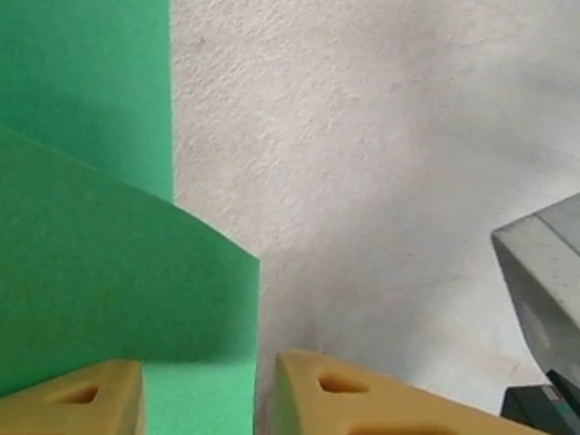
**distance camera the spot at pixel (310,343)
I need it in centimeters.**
The spot at pixel (310,343) sits about 17.6 centimeters away.

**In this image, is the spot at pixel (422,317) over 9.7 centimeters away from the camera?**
yes

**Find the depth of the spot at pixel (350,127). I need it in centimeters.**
About 15.4 centimeters from the camera.

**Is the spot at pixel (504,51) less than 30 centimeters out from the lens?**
yes

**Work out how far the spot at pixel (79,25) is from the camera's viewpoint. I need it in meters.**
The camera is 0.085 meters from the spot at pixel (79,25).

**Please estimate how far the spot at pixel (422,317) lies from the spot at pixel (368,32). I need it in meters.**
I get 0.117 meters.

